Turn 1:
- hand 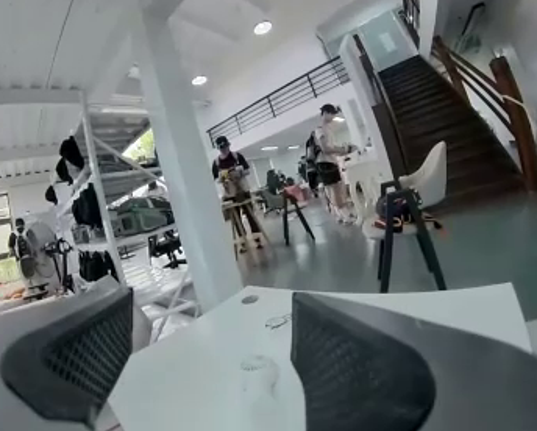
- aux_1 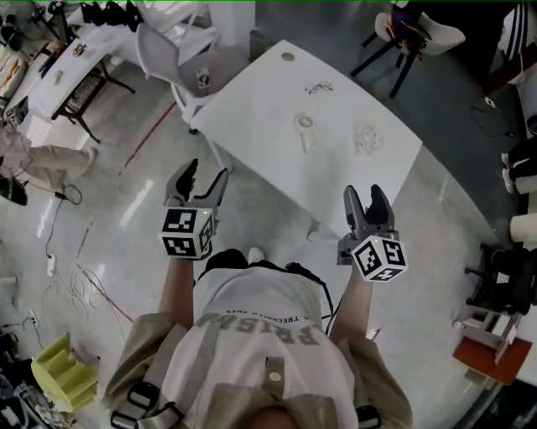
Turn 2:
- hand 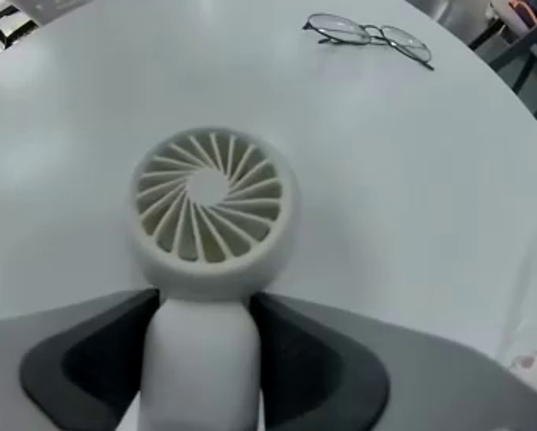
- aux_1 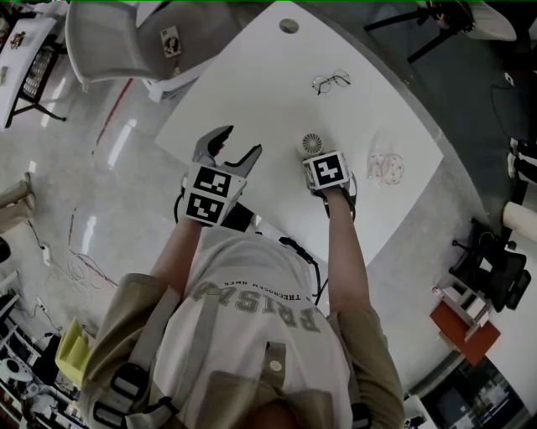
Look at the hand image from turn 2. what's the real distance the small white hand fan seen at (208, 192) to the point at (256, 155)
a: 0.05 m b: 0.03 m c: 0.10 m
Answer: b
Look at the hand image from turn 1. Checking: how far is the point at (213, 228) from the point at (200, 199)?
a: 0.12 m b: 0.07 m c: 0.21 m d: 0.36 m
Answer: c
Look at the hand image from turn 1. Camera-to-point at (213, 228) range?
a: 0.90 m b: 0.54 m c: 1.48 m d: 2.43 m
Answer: c
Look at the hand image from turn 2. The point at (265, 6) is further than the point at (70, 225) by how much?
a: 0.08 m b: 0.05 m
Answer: a
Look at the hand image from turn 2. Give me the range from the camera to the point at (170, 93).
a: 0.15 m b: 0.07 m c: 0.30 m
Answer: a
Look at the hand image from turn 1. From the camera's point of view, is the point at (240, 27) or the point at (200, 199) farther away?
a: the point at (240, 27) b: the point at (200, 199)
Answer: a
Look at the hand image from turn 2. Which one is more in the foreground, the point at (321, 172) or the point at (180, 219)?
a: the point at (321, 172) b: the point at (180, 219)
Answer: b
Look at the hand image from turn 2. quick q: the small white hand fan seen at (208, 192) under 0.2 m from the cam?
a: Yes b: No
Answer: a
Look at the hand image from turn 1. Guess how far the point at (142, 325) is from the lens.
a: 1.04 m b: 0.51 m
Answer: a
